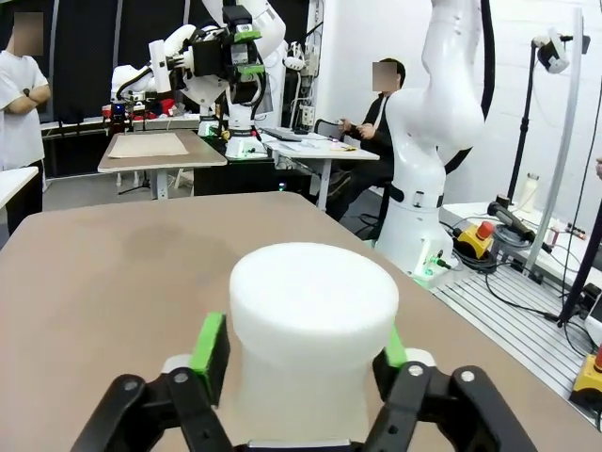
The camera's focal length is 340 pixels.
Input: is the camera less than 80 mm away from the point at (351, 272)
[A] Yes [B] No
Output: [B]
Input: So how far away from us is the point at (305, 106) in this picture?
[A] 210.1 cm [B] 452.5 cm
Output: [B]
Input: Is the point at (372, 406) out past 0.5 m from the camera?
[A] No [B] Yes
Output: [A]
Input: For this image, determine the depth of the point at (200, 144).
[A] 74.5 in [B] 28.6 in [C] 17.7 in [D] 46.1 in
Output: [A]
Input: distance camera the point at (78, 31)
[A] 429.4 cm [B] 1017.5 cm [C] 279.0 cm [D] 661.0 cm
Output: [C]
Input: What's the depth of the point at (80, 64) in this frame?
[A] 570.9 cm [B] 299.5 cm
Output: [B]
